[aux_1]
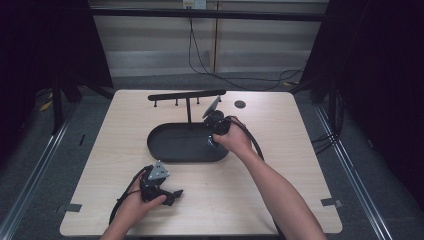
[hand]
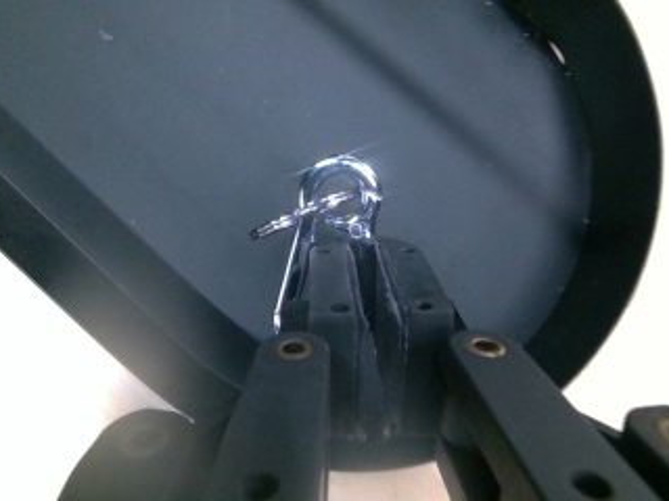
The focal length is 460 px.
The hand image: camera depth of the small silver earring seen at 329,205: 13.3 cm
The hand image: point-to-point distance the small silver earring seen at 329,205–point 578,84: 8.4 cm
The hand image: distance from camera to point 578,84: 13.9 cm
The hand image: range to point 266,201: 14.3 cm
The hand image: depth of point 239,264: 14.4 cm
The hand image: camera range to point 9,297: 14.3 cm
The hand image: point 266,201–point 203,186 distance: 2.0 cm
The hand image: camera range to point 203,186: 14.2 cm
